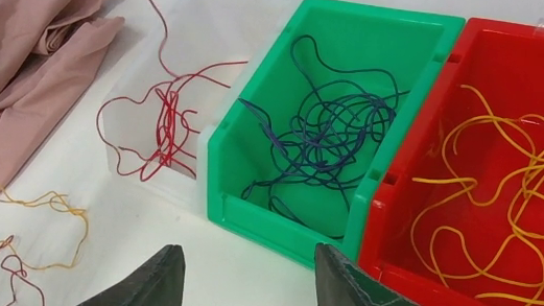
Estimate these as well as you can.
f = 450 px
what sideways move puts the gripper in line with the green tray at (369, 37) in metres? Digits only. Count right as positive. 0.088
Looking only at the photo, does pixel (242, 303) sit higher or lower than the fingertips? lower
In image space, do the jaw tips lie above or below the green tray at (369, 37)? below
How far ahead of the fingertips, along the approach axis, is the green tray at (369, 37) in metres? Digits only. 0.220
